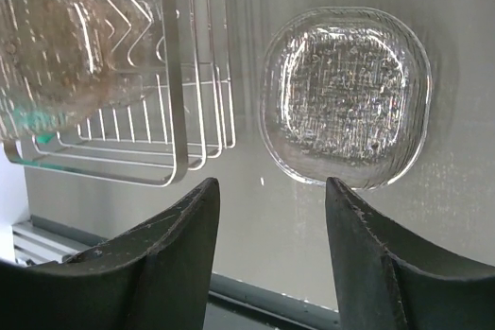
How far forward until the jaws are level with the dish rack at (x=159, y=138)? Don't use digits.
Twenty-one centimetres.
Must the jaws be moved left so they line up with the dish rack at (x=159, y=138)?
Yes.
